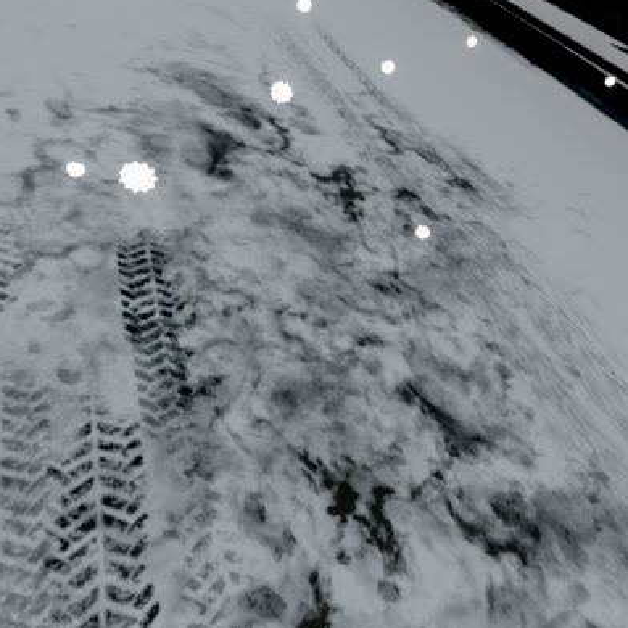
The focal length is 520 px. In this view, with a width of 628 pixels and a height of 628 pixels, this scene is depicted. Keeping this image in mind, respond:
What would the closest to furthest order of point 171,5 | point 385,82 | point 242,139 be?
point 242,139
point 171,5
point 385,82

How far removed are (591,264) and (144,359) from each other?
12.6ft

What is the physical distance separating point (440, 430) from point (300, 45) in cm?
510

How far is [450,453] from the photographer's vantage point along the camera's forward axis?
8.15 ft

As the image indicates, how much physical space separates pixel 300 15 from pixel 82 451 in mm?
6823

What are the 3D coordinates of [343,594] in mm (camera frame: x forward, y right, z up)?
(1888, 98, -955)

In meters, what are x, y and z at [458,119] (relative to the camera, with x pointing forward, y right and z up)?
(5.94, 1.69, 2.31)

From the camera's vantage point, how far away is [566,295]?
3892 mm

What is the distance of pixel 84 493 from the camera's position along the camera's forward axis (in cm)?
180

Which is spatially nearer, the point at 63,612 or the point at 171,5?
the point at 63,612

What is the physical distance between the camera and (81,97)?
344cm

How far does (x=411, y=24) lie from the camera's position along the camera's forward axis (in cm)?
878

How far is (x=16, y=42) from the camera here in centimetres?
367

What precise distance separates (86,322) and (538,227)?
12.7ft

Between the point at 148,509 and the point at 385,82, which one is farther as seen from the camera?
the point at 385,82

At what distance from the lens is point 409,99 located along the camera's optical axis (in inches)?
231

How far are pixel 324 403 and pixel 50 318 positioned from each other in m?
1.26

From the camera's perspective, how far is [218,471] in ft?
6.60

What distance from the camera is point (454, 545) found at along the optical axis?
217cm

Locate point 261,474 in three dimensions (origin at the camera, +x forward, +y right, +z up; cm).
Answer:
(207, -21, -61)

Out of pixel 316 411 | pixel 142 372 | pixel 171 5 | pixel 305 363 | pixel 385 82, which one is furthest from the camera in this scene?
pixel 385 82

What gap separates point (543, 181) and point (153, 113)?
4036 mm

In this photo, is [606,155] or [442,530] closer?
[442,530]
